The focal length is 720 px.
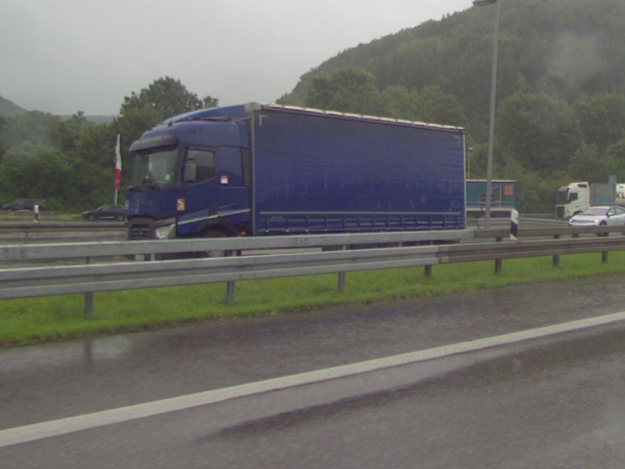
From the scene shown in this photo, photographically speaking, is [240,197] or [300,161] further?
[300,161]

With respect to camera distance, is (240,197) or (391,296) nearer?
(391,296)

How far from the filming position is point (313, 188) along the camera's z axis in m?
18.6

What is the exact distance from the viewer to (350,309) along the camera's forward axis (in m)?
10.2

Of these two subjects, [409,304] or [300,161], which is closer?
[409,304]

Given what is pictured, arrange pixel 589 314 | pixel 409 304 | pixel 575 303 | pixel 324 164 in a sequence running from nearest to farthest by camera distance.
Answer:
pixel 589 314, pixel 575 303, pixel 409 304, pixel 324 164

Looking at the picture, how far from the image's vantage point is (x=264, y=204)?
1768cm

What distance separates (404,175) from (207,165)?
654 cm

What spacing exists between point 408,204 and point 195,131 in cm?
716

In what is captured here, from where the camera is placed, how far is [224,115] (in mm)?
18628

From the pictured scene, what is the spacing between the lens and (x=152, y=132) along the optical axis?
56.5 feet

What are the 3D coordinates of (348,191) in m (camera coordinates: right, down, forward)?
(0.97, -1.13, 19.43)

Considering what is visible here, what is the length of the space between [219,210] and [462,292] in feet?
23.4

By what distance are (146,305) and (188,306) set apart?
52 cm

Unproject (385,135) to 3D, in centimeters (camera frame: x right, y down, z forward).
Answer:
(208, -272, 2028)

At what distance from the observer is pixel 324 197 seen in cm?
1891

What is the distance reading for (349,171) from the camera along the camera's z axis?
19426 mm

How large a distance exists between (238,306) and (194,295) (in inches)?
85.7

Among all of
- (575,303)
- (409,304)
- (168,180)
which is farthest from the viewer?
(168,180)

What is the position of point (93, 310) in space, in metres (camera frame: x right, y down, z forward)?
(-3.00, 1.00, 9.95)

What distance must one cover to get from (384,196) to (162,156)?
6256mm

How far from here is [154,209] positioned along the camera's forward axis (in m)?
16.6

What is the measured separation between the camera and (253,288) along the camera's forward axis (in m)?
12.0
